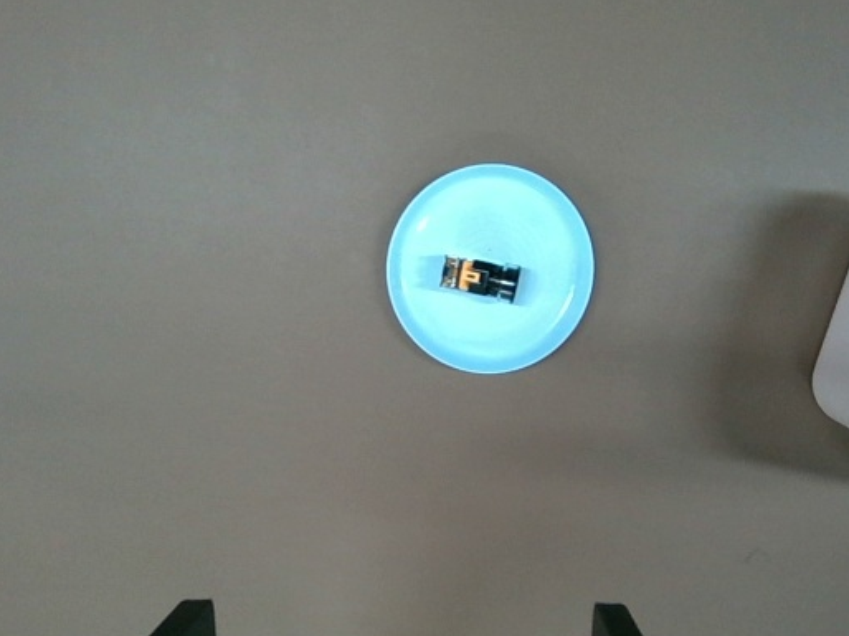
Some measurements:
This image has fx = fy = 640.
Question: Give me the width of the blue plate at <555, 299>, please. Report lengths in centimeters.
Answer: ~19 cm

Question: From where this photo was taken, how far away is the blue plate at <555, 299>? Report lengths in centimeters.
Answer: ~59 cm

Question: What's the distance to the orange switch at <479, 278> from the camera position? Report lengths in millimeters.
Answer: ~558 mm

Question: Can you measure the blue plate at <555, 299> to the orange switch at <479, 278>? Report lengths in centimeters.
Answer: ~8 cm

